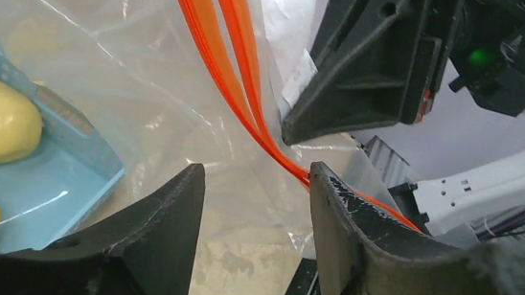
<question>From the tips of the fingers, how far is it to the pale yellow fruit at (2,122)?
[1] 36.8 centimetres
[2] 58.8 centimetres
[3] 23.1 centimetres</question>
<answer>[1]</answer>
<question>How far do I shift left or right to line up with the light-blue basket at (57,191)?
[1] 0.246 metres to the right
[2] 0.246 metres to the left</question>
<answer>[2]</answer>
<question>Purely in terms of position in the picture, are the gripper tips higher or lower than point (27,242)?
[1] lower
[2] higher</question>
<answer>[2]</answer>
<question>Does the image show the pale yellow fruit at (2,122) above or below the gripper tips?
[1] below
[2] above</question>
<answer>[2]</answer>
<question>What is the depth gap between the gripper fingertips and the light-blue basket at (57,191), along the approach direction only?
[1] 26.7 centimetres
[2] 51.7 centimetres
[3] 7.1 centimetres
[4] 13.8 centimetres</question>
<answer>[4]</answer>
